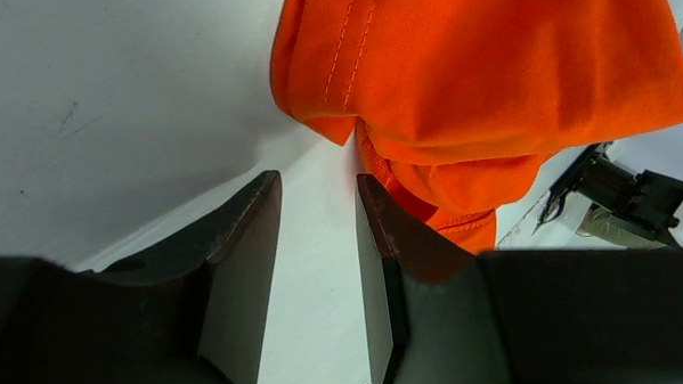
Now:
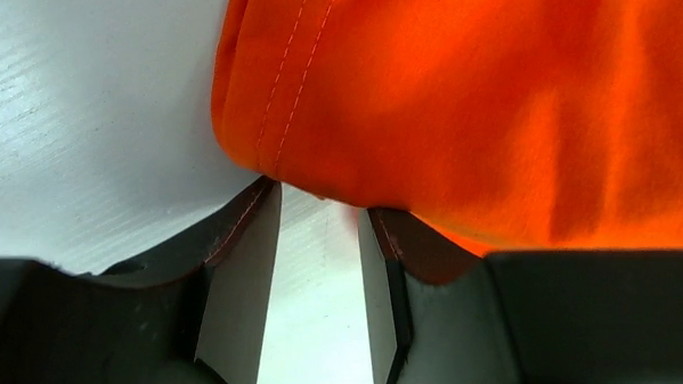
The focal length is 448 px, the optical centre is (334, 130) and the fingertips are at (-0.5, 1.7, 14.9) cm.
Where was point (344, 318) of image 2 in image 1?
[340, 281]
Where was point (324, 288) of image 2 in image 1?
[323, 247]
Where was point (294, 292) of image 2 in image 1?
[300, 249]
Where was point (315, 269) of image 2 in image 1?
[319, 225]
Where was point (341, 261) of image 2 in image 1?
[339, 216]
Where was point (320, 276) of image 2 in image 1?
[320, 233]
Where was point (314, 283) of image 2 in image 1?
[314, 241]
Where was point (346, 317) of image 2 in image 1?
[341, 280]
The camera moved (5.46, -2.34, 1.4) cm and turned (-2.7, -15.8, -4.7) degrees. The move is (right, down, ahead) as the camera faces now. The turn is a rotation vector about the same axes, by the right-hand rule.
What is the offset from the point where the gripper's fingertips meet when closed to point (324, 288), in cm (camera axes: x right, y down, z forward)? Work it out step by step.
Same point in image 1: (323, 247)
Lens distortion: small
Without the rotation = (323, 247) rotated by (2.7, 15.8, 4.7) degrees = (439, 231)
Disparity in x = 439 − 324 = 115 px
Pixels from centre = 439 − 334 = 105 px
Depth = (focal length × move right − pixels from centre × move ahead) / disparity = (448 × 5.46 − 105 × 1.4) / 115 = (2446.08 − 147) / 115 = 2299.08 / 115 = 20.0 cm
Right of the camera = (x − centre x) × depth / focal length = (324 − 334) × 20.0 / 448 = -0.4 cm
Down from the camera = (y − centre y) × depth / focal length = (288 − 130) × 20.0 / 448 = 7.1 cm
Offset = (right, down, depth) − fingertips = (-0.4, 7.1, 20.0) − (-0.5, 1.7, 14.9) = (0.1, 5.4, 5.1) cm
Between the fingers? no
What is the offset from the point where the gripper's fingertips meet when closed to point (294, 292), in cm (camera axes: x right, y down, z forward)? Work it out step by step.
Same point in image 1: (300, 249)
Lens distortion: small
Without the rotation = (300, 249) rotated by (2.7, 15.8, 4.7) degrees = (415, 230)
Disparity in x = 415 − 294 = 121 px
Pixels from centre = 415 − 334 = 81 px
Depth = (focal length × move right − pixels from centre × move ahead) / disparity = (448 × 5.46 − 81 × 1.4) / 121 = (2446.08 − 113.4) / 121 = 2332.68 / 121 = 19.3 cm
Right of the camera = (x − centre x) × depth / focal length = (294 − 334) × 19.3 / 448 = -1.7 cm
Down from the camera = (y − centre y) × depth / focal length = (292 − 130) × 19.3 / 448 = 7.0 cm
Offset = (right, down, depth) − fingertips = (-1.7, 7.0, 19.3) − (-0.5, 1.7, 14.9) = (-1.2, 5.3, 4.4) cm
Between the fingers? no
